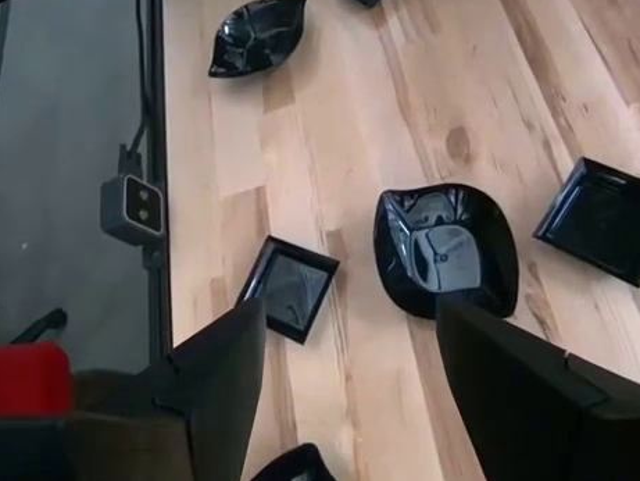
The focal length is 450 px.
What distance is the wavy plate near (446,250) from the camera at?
28.7 cm
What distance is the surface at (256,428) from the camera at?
31.2 cm
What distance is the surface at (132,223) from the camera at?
35.0 cm
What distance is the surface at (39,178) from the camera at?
181.9 cm
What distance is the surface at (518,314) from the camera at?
28.2 cm
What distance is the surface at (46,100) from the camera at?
196.8 cm
